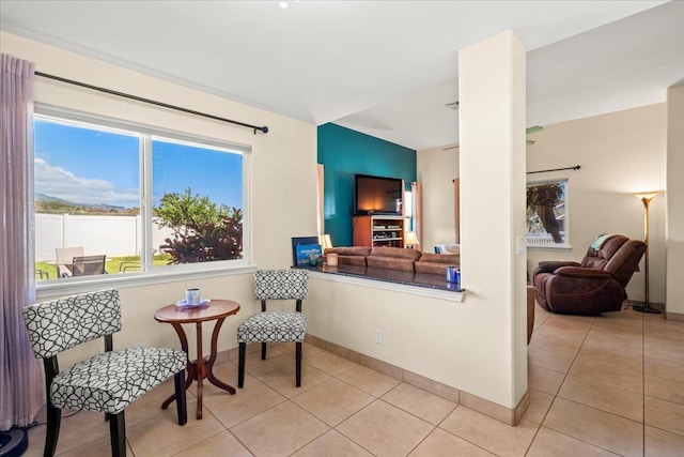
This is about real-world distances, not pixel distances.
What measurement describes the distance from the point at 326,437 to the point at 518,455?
3.65ft

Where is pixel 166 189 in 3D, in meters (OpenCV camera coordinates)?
(-1.62, -0.35, 2.78)

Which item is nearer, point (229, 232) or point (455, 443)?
point (455, 443)

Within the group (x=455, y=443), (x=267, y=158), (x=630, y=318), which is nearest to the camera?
(x=455, y=443)

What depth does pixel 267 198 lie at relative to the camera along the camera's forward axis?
3336mm

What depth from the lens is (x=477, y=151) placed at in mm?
2113

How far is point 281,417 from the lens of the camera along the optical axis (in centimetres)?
209

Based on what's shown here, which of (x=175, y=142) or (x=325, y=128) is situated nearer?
(x=175, y=142)

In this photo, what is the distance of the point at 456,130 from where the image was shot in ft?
17.4

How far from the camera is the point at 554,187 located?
17.9 ft

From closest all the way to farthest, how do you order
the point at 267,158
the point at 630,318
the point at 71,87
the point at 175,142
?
the point at 71,87
the point at 175,142
the point at 267,158
the point at 630,318

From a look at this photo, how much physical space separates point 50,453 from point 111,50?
8.58 ft

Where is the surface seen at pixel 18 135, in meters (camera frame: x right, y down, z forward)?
(-2.06, -0.59, 1.92)

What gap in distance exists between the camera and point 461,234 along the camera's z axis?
225cm

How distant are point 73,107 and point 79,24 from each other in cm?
58

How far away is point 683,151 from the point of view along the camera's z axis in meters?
3.77

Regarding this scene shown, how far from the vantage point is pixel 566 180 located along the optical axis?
5281mm

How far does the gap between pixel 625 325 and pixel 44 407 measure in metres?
5.84

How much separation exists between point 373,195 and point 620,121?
13.2 ft

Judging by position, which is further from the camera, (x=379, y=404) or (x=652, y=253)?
(x=652, y=253)

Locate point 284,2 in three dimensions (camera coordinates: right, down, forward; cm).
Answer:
(-33, -131, 175)

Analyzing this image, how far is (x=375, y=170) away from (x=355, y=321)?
3739 mm

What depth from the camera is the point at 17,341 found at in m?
1.89
